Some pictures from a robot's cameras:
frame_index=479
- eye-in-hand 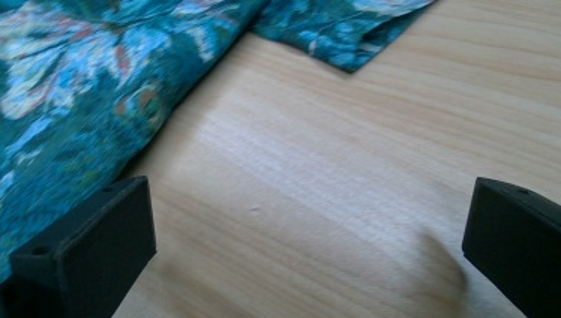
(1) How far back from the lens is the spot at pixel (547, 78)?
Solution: 136 mm
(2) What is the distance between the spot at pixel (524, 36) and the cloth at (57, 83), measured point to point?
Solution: 201 mm
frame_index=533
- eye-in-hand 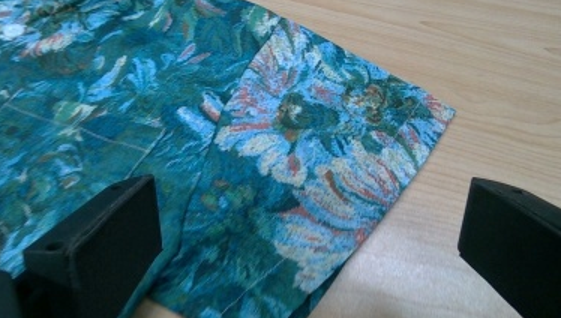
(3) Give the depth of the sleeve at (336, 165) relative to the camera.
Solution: 155 mm
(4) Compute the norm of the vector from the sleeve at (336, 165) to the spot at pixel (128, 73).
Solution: 135 mm
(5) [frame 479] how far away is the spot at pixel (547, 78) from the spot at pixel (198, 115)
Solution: 144 mm
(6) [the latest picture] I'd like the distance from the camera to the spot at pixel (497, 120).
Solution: 171 mm
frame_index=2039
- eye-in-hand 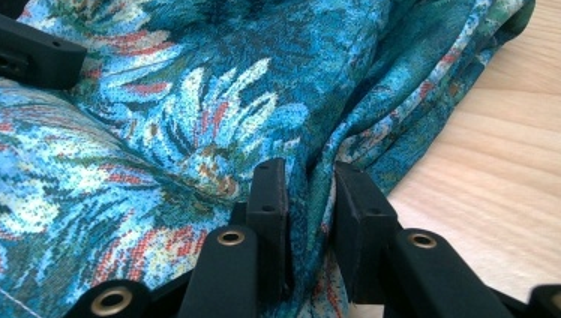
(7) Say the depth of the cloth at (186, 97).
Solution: 120 mm
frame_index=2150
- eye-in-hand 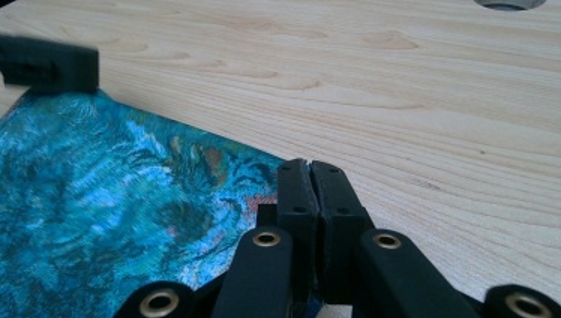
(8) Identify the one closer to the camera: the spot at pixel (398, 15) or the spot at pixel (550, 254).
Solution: the spot at pixel (550, 254)
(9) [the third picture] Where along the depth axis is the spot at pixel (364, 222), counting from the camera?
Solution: 69 mm
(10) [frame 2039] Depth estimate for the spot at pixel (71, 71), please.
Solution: 128 mm
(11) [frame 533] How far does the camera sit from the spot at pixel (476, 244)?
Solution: 83 mm
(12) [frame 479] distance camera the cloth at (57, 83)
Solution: 128 mm
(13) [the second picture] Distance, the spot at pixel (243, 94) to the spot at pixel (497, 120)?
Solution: 135 mm
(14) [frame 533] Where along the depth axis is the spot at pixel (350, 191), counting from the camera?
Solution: 148 mm
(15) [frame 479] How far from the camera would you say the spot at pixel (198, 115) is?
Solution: 130 mm
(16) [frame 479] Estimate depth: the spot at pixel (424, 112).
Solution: 129 mm
